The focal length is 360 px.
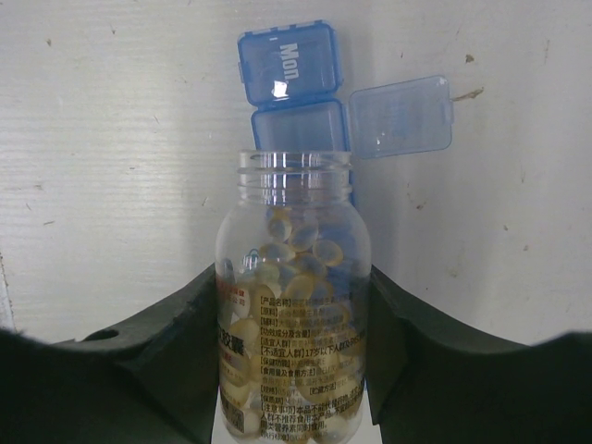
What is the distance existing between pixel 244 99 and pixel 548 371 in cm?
15.6

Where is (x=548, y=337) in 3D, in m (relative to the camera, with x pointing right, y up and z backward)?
(0.142, -0.063, -0.201)

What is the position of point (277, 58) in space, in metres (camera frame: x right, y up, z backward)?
(-0.008, 0.066, -0.142)

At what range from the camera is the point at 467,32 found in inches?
6.43

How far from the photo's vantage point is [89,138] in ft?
0.554

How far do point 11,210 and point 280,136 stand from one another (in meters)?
0.140

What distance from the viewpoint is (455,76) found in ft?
0.549

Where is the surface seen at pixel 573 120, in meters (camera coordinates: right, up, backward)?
(0.134, 0.051, -0.174)

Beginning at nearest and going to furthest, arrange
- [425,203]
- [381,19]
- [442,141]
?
[442,141]
[381,19]
[425,203]

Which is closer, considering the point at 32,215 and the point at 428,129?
the point at 428,129

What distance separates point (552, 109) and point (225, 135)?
158mm

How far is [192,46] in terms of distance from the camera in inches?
6.34

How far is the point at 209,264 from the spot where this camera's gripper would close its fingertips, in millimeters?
56

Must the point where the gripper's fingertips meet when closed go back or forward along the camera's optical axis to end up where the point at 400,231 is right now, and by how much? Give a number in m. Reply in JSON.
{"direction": "forward", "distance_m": 0.035}

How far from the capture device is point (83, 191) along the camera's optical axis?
175 millimetres

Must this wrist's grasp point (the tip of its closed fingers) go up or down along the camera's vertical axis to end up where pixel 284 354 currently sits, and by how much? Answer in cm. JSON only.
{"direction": "down", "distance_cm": 1.9}

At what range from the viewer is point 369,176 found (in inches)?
6.97

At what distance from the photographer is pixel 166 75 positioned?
16.4cm

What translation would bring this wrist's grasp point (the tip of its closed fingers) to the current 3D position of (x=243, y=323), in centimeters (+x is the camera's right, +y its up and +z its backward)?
(-1.4, -1.1, 4.7)

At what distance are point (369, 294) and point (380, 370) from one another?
0.023 meters

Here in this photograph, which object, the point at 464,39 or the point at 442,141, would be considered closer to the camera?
the point at 442,141

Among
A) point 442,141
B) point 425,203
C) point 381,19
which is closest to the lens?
point 442,141

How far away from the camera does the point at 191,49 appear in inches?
6.35

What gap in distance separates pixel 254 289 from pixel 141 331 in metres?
0.033

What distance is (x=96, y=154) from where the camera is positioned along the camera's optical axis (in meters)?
0.171

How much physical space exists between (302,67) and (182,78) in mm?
59
